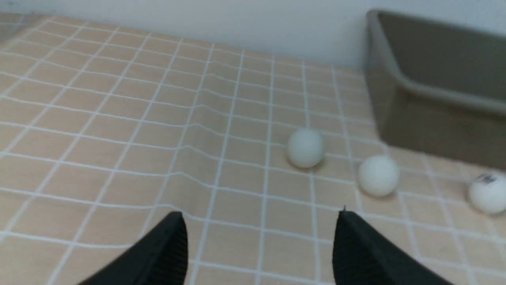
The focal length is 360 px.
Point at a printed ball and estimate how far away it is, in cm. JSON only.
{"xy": [306, 143], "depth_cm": 35.2}
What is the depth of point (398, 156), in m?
0.42
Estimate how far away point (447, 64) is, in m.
0.53
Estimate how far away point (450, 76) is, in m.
0.54
